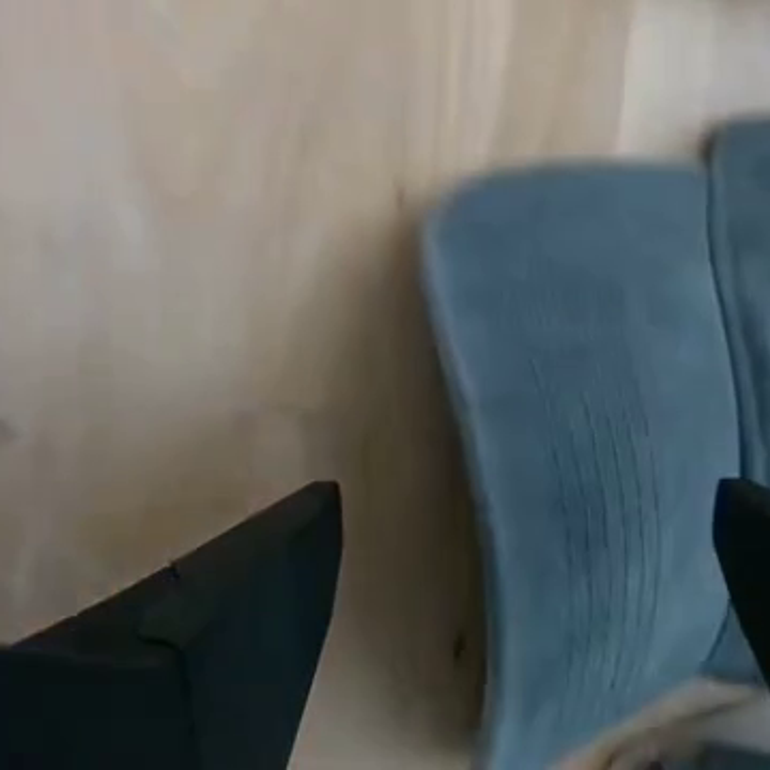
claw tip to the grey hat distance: 6.7 centimeters
